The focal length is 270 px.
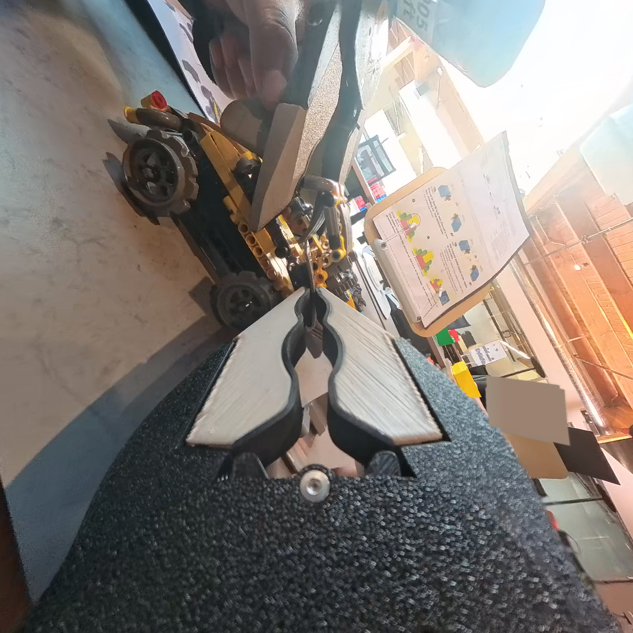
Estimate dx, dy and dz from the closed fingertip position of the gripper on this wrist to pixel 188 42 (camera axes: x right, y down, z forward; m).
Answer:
(-0.125, -0.255, 0.107)

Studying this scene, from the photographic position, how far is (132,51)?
0.197m

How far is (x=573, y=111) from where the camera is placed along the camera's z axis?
4558mm

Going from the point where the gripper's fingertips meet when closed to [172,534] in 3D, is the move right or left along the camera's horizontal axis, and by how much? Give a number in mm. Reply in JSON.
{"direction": "left", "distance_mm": 24}

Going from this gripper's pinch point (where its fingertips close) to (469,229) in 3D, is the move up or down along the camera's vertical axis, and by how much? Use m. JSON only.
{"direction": "up", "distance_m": 0.187}

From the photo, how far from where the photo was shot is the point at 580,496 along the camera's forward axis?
4.881 metres

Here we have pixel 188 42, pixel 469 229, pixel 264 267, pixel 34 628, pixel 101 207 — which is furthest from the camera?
pixel 469 229

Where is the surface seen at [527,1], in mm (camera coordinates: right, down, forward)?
(100, -150, 126)

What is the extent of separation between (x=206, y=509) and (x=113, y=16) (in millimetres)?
320

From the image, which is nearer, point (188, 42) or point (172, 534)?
point (172, 534)

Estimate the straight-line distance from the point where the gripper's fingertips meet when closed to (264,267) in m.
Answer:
0.037

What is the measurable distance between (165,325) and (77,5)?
21.6 cm

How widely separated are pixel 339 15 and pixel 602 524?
310.58 inches

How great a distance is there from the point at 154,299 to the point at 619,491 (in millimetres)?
7535

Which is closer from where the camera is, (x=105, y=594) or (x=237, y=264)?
(x=105, y=594)

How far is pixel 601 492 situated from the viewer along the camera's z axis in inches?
188.50

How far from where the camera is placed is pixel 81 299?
102mm

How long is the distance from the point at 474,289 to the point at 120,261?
28.12 inches

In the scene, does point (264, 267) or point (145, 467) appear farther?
point (264, 267)

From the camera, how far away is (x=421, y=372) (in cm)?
8.3

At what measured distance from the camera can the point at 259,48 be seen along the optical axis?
0.453ft

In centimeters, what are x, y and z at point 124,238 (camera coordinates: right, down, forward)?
(-9.3, -3.8, 12.9)

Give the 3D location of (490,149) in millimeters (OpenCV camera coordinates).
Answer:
(412, -395, 627)

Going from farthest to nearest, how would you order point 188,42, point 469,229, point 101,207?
point 469,229, point 188,42, point 101,207

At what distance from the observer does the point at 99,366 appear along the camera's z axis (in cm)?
9.8

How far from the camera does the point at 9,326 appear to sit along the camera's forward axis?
3.24 inches

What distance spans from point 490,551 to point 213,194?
185mm
